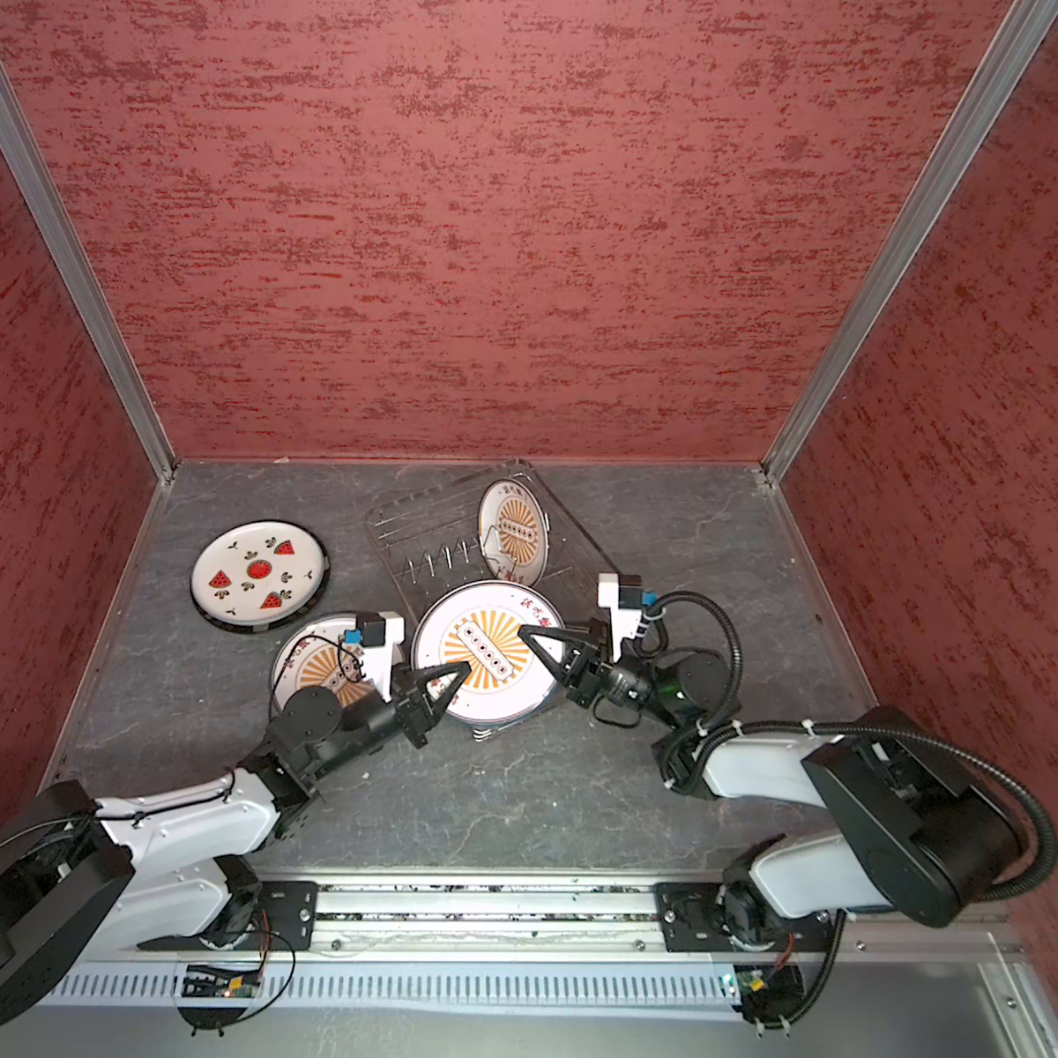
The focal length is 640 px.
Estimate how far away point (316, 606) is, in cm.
101.9
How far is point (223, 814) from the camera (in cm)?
55.8
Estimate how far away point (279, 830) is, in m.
0.627
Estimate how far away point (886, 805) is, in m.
0.457
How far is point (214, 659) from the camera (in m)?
0.976
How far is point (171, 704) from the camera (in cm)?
93.0
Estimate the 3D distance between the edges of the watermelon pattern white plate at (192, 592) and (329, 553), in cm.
22.2
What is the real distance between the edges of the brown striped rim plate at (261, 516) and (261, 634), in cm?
21.6
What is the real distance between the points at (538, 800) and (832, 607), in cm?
65.1
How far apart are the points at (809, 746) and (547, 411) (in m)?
0.782
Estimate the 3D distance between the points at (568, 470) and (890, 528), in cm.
53.0
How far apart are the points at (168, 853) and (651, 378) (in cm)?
100.0
